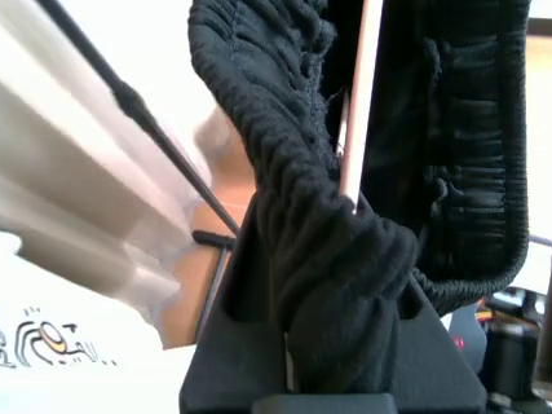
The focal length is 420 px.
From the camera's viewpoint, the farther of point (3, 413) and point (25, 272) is point (25, 272).
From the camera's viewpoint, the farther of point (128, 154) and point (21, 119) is point (128, 154).
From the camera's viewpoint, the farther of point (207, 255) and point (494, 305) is point (207, 255).
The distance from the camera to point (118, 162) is 0.990 meters.
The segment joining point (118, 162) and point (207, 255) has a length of 0.517 meters.
